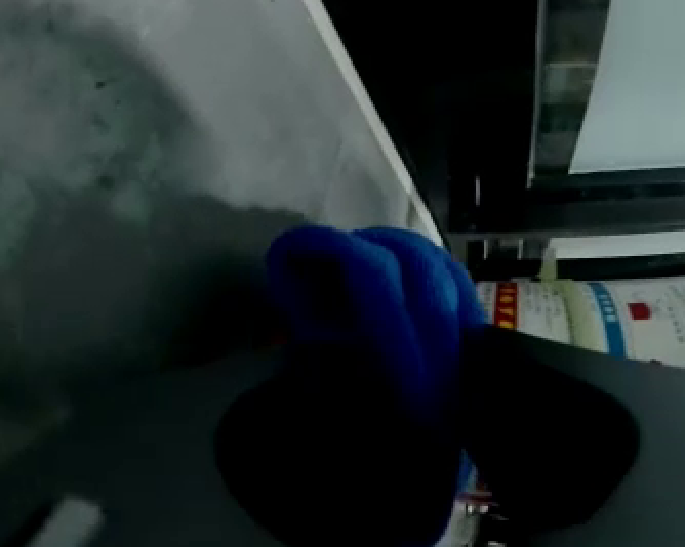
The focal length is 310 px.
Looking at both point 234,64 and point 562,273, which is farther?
point 562,273

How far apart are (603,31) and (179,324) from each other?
1.124 ft

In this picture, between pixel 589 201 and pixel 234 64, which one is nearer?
pixel 234 64

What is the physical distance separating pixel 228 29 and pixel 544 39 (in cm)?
23.9

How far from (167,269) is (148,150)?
4.6 centimetres

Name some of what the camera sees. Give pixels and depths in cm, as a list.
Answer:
- blue cloth (374, 308): 8.6 cm

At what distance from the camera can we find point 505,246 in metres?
0.548

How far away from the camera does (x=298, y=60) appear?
17.1 centimetres

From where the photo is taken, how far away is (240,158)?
0.150 m

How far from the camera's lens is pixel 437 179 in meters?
0.395

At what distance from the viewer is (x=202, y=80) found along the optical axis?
119mm

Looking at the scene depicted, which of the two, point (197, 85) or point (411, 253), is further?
point (197, 85)

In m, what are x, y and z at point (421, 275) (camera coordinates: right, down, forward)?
(0.022, 0.001, 0.086)

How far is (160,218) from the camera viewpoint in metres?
0.119

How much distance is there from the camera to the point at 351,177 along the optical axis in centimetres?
25.7

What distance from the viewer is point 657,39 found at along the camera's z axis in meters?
0.119

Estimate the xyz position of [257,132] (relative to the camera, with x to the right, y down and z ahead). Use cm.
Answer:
(-4.8, -7.3, 15.5)

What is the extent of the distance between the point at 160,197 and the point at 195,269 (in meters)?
0.034
